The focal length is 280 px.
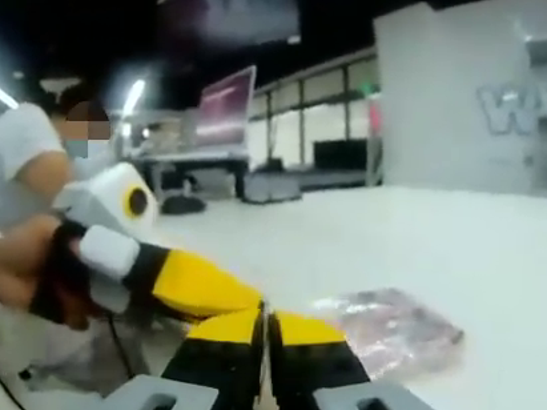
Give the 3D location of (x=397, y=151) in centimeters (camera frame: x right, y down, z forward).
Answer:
(130.7, -54.3, 273.6)

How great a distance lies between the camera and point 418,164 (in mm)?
2585

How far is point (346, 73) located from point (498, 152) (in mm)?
2622

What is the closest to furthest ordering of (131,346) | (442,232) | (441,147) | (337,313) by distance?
(131,346), (337,313), (442,232), (441,147)

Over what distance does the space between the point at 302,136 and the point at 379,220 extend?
14.166ft

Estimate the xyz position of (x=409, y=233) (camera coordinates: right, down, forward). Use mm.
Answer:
(213, 48, 408)

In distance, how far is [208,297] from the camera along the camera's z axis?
0.370ft

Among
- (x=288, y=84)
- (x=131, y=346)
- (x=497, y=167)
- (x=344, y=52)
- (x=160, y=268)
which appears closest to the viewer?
(x=160, y=268)

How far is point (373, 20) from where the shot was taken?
2.67 metres

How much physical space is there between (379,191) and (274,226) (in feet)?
2.35

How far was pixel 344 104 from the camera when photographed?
3.98 meters

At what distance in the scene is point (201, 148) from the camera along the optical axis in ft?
3.06

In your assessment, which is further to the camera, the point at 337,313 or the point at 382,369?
the point at 337,313

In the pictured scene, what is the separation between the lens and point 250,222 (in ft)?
1.63

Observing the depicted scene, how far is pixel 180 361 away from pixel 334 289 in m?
0.19

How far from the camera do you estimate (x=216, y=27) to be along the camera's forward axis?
73.6 cm

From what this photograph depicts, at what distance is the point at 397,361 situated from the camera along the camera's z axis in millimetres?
132

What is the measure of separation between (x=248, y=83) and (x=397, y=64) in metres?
2.60

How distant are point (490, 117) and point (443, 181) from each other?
79.8 cm

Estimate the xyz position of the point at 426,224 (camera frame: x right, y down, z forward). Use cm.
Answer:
(28.0, 4.0, 46.5)

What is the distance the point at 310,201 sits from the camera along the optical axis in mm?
775

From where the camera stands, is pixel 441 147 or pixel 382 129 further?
pixel 382 129

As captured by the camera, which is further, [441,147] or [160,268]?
[441,147]
